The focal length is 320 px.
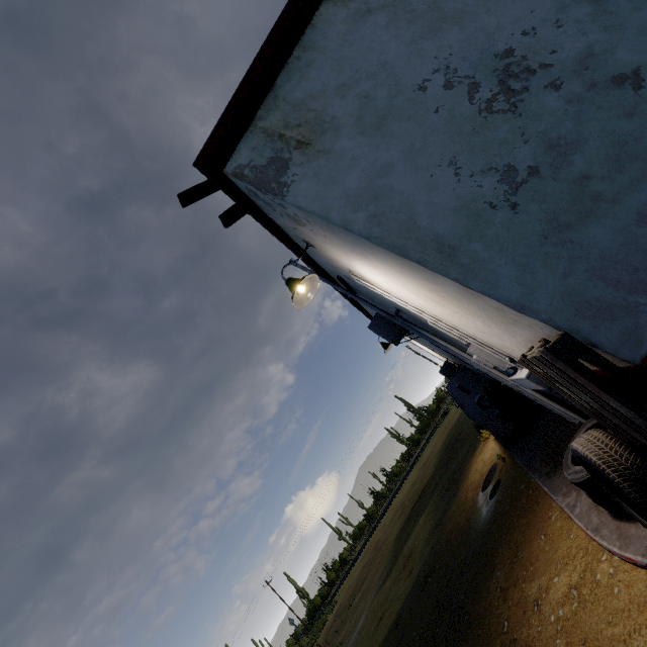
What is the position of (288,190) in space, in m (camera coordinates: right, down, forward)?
(-0.28, -1.06, 2.57)

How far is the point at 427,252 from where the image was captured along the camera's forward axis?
2105 millimetres

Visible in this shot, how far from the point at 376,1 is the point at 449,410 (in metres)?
30.4

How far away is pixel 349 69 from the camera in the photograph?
2.58 m

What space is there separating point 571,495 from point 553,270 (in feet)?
8.98

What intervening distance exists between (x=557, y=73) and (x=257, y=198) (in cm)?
237

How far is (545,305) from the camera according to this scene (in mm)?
1822

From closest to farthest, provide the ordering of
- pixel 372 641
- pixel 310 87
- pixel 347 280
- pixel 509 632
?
pixel 310 87 → pixel 509 632 → pixel 347 280 → pixel 372 641

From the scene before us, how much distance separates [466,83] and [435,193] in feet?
2.68

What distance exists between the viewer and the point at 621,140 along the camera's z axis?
1837 mm

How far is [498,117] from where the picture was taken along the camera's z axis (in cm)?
210

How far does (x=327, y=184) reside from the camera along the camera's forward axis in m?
2.46

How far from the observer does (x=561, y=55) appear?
6.66 feet

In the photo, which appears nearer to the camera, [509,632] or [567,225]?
[567,225]

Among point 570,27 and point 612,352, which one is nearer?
point 612,352

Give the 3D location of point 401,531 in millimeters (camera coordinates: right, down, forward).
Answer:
(3973, 10536, 16406)

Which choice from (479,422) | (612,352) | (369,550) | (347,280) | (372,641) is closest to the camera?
(612,352)

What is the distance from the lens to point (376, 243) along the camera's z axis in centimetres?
224

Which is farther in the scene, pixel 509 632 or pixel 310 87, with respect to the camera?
pixel 509 632

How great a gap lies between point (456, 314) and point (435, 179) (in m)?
1.22

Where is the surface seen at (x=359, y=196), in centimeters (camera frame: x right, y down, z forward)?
(26, -92, 235)

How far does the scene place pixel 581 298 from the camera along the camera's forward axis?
177 cm

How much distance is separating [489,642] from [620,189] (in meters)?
4.40
